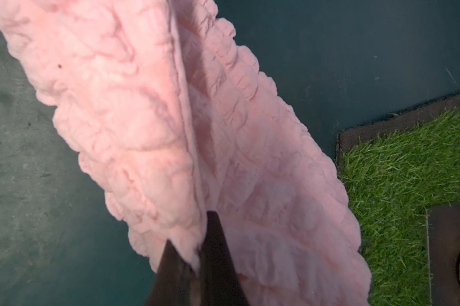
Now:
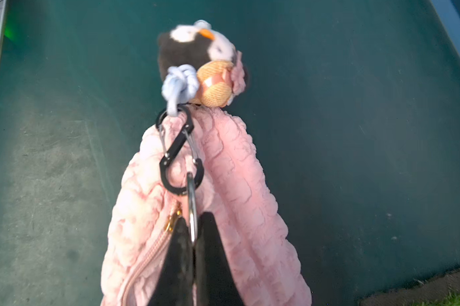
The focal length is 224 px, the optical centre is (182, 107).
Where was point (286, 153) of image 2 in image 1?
out of view
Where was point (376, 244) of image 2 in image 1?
[359, 83]
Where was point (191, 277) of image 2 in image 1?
on the gripper
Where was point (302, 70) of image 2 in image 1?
out of view
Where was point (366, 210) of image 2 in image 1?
[354, 50]
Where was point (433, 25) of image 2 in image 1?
out of view
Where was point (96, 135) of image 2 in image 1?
out of view
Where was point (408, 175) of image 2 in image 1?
[398, 17]
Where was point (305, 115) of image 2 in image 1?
out of view
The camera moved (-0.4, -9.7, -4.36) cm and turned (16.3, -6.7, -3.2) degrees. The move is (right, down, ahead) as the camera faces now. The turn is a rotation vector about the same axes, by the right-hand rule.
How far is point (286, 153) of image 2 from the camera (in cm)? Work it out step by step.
Match in image 1: out of view, so can't triangulate
Depth by eye ≈ 28.0 cm
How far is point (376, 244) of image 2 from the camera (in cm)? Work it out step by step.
Match in image 1: (359, 83)
Lens distortion: small, but non-square pixels can throw off triangulation
Depth by eye ≈ 26.5 cm
